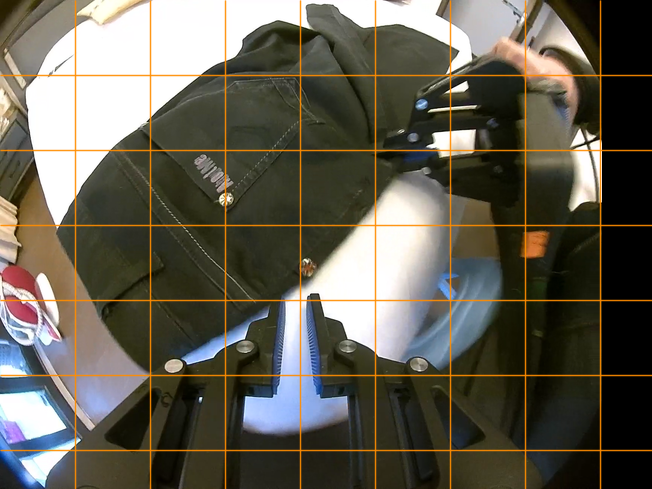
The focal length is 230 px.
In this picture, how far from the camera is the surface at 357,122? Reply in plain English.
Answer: About 15.8 cm from the camera.
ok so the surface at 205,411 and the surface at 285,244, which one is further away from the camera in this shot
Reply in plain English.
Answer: The surface at 285,244 sits farther back.
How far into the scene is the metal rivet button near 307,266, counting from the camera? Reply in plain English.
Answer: Somewhere near 13.0 cm.
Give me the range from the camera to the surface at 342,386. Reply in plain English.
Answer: The camera is 6.0 cm from the surface at 342,386.
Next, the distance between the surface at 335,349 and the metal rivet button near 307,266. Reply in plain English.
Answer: approx 6.2 cm
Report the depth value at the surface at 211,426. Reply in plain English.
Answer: Around 3.8 cm.
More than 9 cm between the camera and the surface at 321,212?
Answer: Yep
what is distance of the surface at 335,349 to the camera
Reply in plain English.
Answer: Around 7.3 cm.
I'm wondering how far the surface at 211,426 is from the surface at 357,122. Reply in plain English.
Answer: They're about 19.5 cm apart.
